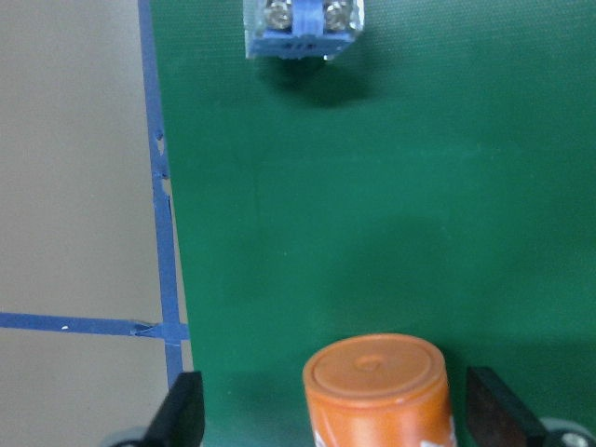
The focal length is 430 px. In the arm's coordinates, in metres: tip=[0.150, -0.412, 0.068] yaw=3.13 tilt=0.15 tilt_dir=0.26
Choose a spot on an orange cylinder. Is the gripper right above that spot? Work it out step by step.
Orange cylinder: at (377, 373)
Spot straight below the gripper: (332, 382)
Gap right in the picture ≈ 0.016 m
Gap up in the picture ≈ 0.011 m
Picture right, in the arm's axes = (cos(yaw), sin(yaw)) = (cos(3.13), sin(3.13)) = (-1.000, 0.012)
Picture up, in the arm's axes = (-sin(yaw), cos(yaw)) = (-0.012, -1.000)
Move = gap right × picture right + gap up × picture up = 0.016 × (-1.000, 0.012) + 0.011 × (-0.012, -1.000) = (-0.016, -0.011) m
Target = tip + move = (0.150, -0.412) + (-0.016, -0.011) = (0.134, -0.423) m
Distance to move = √((-0.016)² + (-0.011)²) = 0.019 m
Lined up (within 0.02 m)? 0.019 < 0.02, so yes
